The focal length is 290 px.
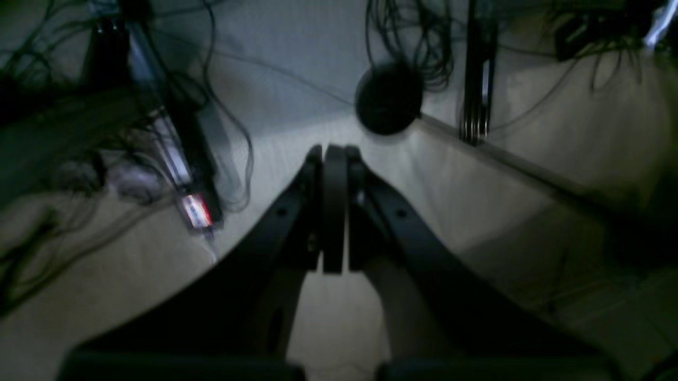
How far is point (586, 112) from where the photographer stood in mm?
321

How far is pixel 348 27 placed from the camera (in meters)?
0.286

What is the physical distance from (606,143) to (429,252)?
40.5 centimetres

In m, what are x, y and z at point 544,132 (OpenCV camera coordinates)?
(0.231, -0.067, 0.326)

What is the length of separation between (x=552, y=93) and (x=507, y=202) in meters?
0.129

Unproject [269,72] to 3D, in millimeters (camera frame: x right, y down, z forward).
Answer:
(-69, -117, 287)

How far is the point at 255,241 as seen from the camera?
0.070 metres

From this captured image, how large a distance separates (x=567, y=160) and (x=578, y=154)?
13mm

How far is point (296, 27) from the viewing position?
10.84 inches

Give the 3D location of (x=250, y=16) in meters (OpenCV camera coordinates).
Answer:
(-0.082, -0.160, 0.266)

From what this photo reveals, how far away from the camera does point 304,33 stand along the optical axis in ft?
0.916

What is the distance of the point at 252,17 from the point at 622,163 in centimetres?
45.0

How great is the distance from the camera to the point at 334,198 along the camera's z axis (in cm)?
9.0

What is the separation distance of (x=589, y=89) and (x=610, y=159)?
0.099m

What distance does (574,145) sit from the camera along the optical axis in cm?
33.7

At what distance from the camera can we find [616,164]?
34.9cm

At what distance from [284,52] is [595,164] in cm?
38.2

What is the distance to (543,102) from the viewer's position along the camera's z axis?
31.1 cm
